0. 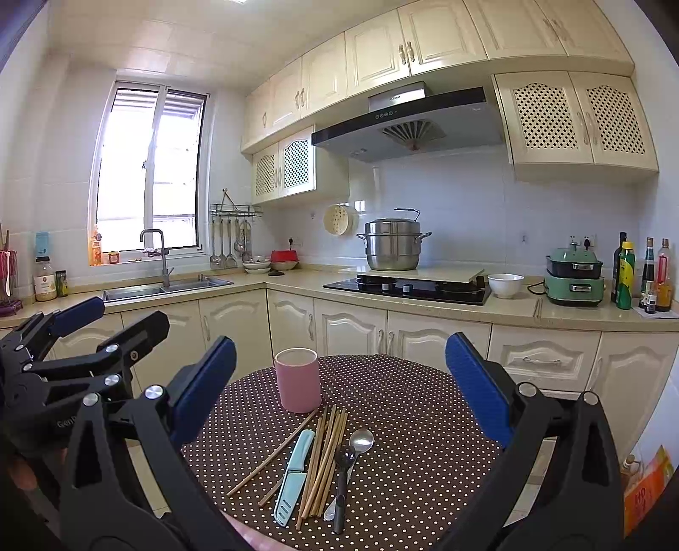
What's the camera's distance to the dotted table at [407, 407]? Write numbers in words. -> four hundred fifty millimetres
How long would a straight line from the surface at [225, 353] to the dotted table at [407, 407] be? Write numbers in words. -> four hundred sixty-three millimetres
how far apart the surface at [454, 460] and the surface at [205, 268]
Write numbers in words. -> one thousand nine hundred sixty-six millimetres
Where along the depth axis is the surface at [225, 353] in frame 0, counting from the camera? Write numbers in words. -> one hundred two millimetres
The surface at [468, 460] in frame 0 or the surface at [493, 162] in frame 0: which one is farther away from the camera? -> the surface at [493, 162] in frame 0
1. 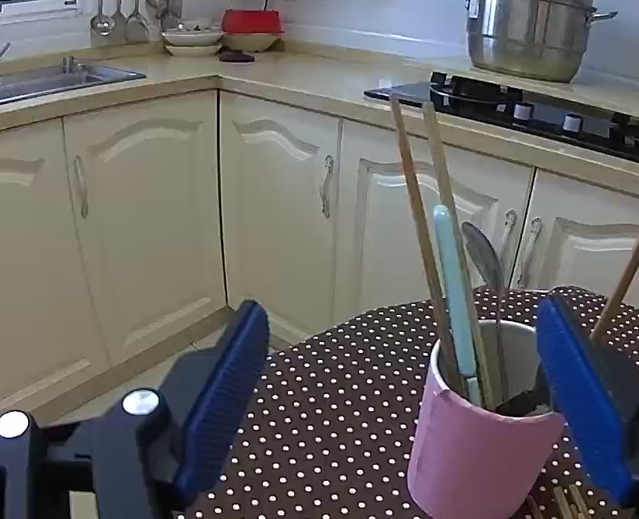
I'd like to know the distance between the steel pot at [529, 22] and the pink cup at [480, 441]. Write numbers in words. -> eight hundred sixty-eight millimetres
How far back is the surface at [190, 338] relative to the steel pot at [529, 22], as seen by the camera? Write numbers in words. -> seven hundred four millimetres
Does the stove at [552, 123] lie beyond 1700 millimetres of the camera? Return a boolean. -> false
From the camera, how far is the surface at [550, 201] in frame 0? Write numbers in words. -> one thousand one millimetres
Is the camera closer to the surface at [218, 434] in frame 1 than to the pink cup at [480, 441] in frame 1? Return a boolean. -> true
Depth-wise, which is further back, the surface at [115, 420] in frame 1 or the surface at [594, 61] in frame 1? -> the surface at [594, 61] in frame 1
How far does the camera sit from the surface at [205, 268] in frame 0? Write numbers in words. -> one thousand eight hundred eight millimetres
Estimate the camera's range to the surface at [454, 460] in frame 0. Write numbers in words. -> two hundred eighty-six millimetres
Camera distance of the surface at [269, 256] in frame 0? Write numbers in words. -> two thousand two hundred thirty millimetres
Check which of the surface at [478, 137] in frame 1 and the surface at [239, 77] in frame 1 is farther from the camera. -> the surface at [239, 77] in frame 1
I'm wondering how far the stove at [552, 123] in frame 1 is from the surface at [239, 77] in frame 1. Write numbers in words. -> seven hundred fifty-eight millimetres
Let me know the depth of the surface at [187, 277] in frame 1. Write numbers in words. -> one thousand four hundred three millimetres
